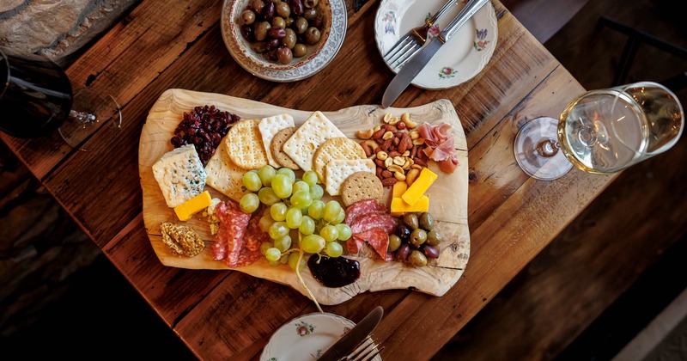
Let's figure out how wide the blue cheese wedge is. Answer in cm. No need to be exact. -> Roughly 6 cm.
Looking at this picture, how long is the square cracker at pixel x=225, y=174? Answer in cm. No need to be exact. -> Roughly 6 cm.
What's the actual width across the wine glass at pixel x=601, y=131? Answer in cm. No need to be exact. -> Roughly 9 cm.
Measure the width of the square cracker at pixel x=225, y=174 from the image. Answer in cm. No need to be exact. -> Roughly 5 cm.
